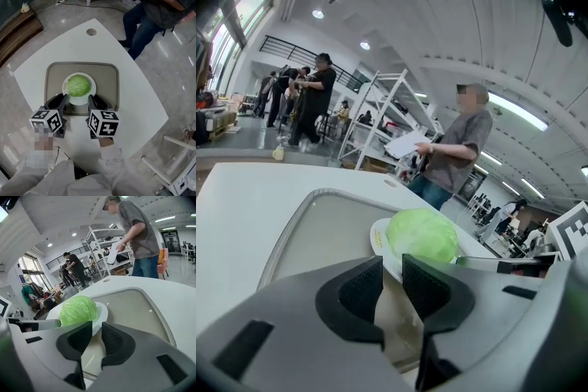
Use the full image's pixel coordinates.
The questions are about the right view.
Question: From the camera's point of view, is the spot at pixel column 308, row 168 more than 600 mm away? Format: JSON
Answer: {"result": false}

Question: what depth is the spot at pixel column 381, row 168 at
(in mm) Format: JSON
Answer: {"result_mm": 2086}

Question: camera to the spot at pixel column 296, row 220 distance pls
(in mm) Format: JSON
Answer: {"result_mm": 123}

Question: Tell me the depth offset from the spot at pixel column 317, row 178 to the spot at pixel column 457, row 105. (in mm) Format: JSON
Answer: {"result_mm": 2161}

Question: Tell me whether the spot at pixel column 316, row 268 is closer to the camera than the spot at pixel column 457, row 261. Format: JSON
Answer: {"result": true}

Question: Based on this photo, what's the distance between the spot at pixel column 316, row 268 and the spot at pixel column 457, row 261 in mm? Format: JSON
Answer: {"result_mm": 176}

